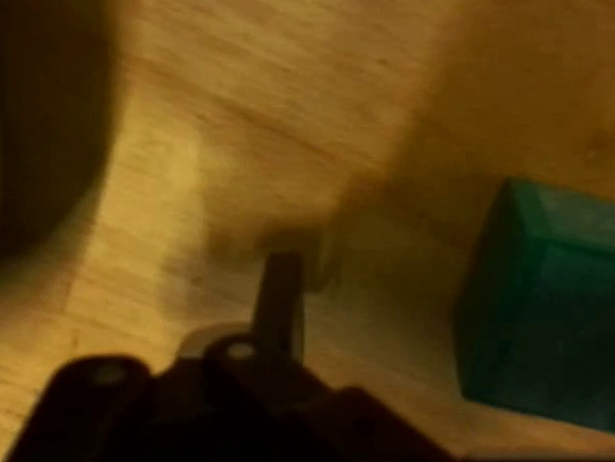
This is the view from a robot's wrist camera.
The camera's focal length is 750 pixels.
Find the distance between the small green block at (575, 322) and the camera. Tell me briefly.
Maybe 130 millimeters.
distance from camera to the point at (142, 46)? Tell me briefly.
Approximately 147 millimeters.
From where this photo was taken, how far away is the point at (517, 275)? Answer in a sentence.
I'd estimate 128 millimeters.
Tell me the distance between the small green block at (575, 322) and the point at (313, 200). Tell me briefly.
roughly 57 millimeters
